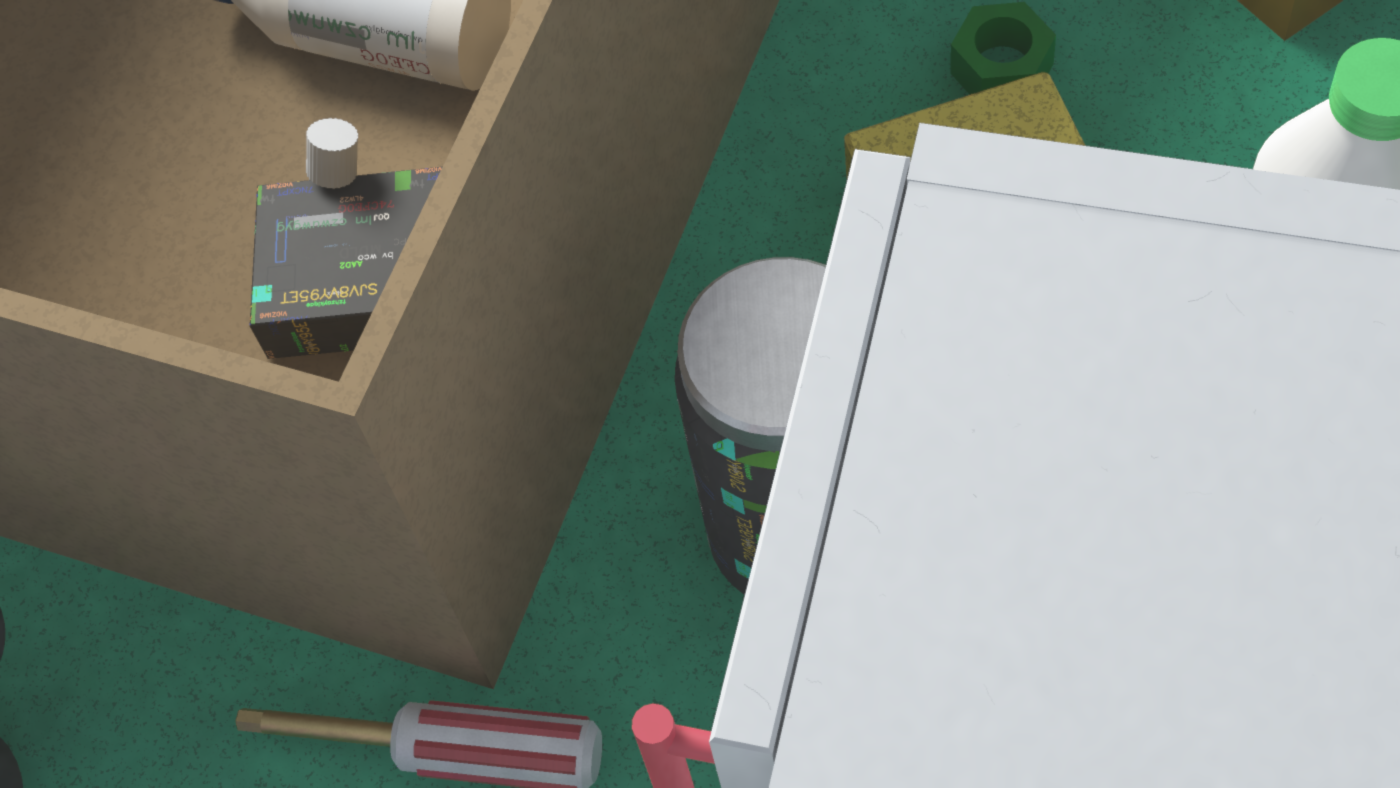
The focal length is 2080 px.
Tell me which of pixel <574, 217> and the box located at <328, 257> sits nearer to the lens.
pixel <574, 217>
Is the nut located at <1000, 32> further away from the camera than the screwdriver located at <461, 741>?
yes
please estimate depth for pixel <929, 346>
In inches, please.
about 19.3 inches
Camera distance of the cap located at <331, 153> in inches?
about 33.3 inches
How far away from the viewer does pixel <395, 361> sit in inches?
about 24.0 inches
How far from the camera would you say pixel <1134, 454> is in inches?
about 18.6 inches
